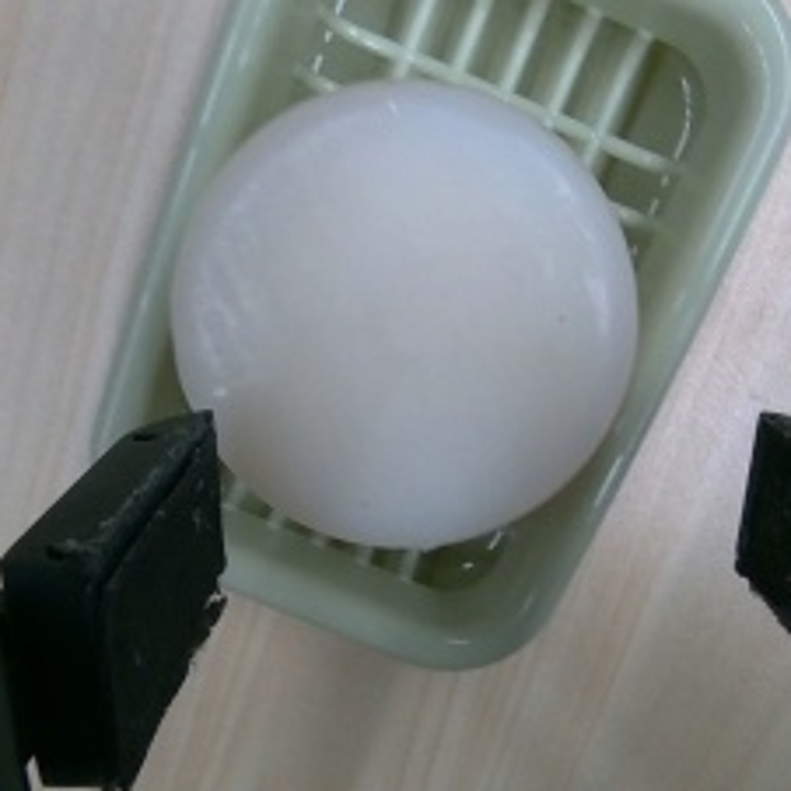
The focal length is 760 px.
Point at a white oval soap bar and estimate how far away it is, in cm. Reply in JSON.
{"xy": [404, 309], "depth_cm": 10.4}
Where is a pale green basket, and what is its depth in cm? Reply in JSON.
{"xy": [649, 71], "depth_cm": 13.2}
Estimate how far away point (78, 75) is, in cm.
14.5
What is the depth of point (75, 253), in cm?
15.3
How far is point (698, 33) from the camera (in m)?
0.115
